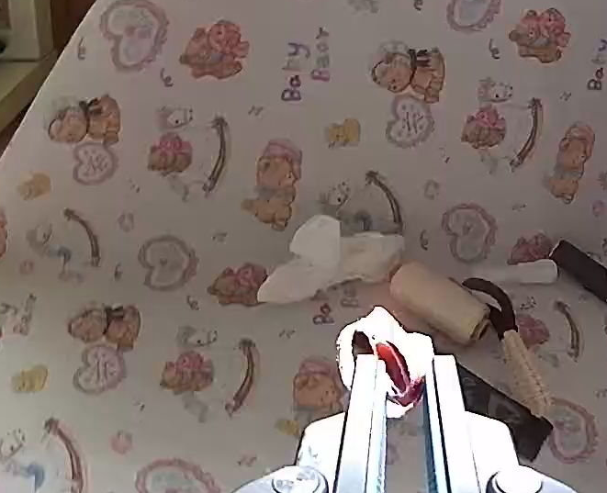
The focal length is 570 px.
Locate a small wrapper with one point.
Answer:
[387,351]

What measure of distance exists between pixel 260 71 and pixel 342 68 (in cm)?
4.2

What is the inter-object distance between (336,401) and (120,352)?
103 millimetres

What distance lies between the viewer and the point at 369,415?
0.10 metres

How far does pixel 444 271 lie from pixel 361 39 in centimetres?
13.3

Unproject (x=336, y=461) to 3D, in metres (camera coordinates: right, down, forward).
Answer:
(0.005, 0.036, 0.089)

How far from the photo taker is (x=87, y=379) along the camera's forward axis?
0.788ft

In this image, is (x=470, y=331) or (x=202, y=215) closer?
(x=470, y=331)

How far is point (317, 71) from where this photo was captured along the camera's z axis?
278 millimetres

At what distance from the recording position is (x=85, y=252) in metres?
0.30

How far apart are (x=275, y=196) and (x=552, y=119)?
6.27 inches

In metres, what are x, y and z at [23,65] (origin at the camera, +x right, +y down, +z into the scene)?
(-0.261, -0.158, 0.450)

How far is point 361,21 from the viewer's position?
26.4cm

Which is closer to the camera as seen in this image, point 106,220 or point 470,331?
point 470,331

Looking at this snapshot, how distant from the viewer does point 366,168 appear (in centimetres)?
30.0

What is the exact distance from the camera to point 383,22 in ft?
0.86

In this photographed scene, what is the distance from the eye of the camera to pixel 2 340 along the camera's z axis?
25.2cm

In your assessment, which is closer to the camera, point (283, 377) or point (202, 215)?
point (283, 377)
